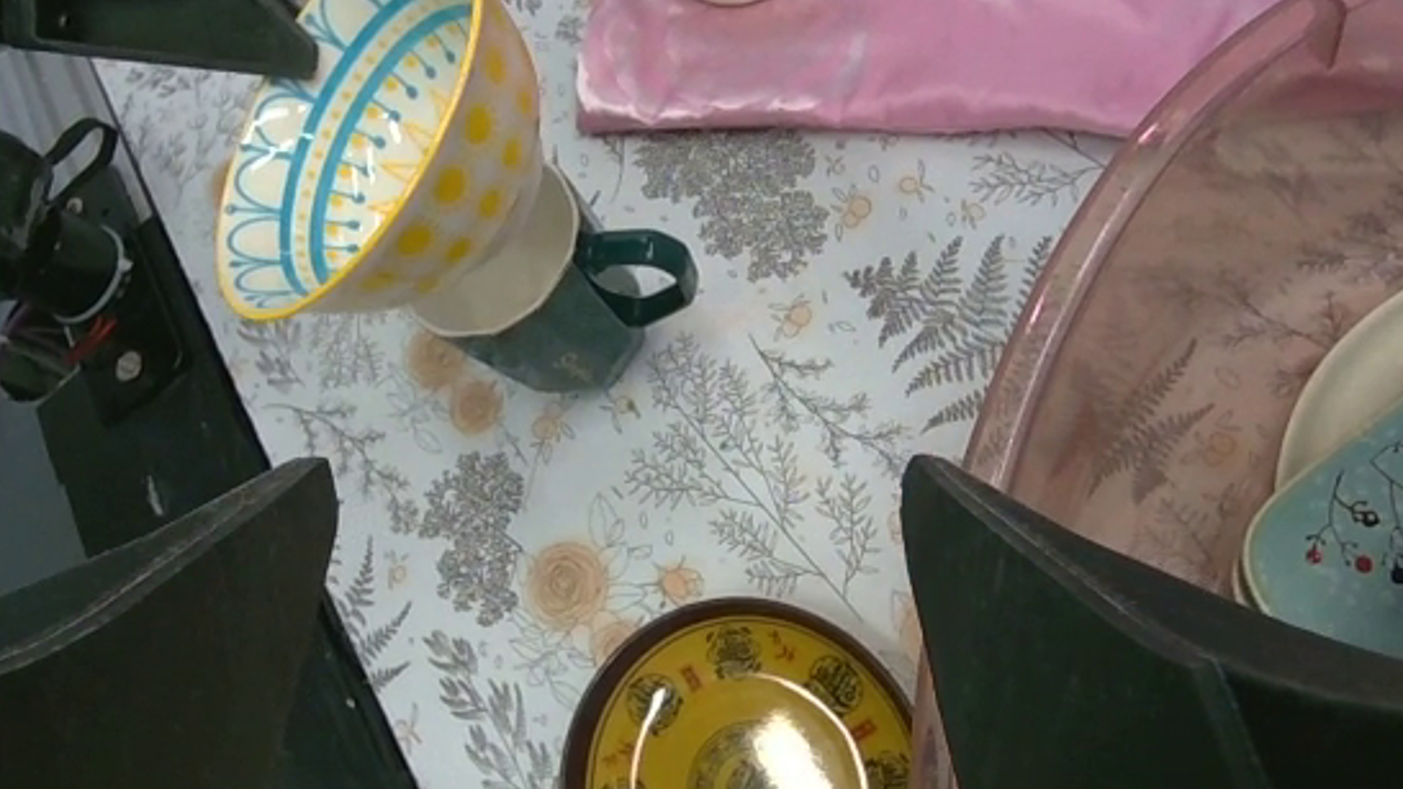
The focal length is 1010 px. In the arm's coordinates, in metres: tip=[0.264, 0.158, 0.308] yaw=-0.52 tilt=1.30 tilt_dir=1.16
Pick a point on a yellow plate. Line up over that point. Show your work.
Yellow plate: pixel (736, 762)
Where the gripper would land: (875, 667)
Gap right in the image ≈ -0.061 m
Gap up in the image ≈ -0.033 m
Image right, in the arm's axes = (cos(yaw), sin(yaw)) = (cos(-0.52), sin(-0.52)) = (0.868, -0.497)
Image up, in the arm's axes = (-sin(yaw), cos(yaw)) = (0.497, 0.868)
Move = gap right × image right + gap up × image up = -0.061 × (0.868, -0.497) + (-0.033) × (0.497, 0.868) = (-0.069, 0.002) m
New position = tip + move = (0.264, 0.158) + (-0.069, 0.002) = (0.195, 0.160) m
Distance to move = √((-0.069)² + 0.002²) = 0.069 m
Lined up already (within 0.02 m)? 0.069 ≥ 0.02, so no
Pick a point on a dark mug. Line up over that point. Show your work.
Dark mug: pixel (553, 312)
Where the gripper would land: (875, 667)
Gap right in the image ≈ -0.102 m
Gap up in the image ≈ 0.130 m
Image right, in the arm's axes = (cos(yaw), sin(yaw)) = (cos(-0.52), sin(-0.52)) = (0.868, -0.497)
Image up, in the arm's axes = (-sin(yaw), cos(yaw)) = (0.497, 0.868)
Move = gap right × image right + gap up × image up = -0.102 × (0.868, -0.497) + 0.130 × (0.497, 0.868) = (-0.024, 0.164) m
New position = tip + move = (0.264, 0.158) + (-0.024, 0.164) = (0.240, 0.322) m
Distance to move = √((-0.024)² + 0.164²) = 0.166 m
Lined up already (within 0.02 m)? 0.166 ≥ 0.02, so no
